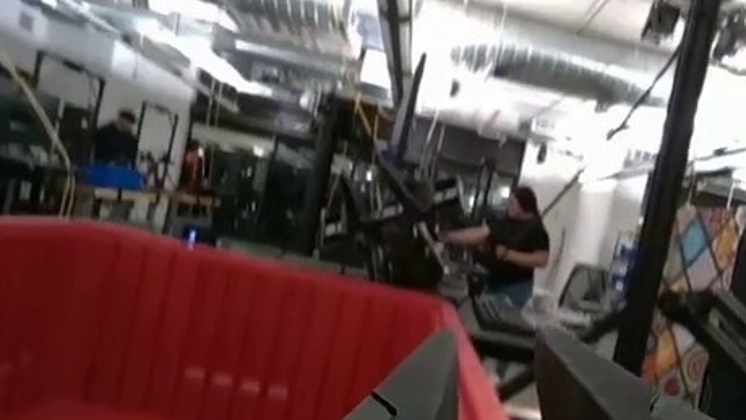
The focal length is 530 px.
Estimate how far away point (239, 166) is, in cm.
637.0
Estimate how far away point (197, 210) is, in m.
6.230
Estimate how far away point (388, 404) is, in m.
0.071
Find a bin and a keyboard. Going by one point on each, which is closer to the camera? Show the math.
Bin: pixel (115, 330), depth ≈ 60.2 cm
Keyboard: pixel (498, 317), depth ≈ 144.7 cm
Depths: 60.2 < 144.7
Answer: bin
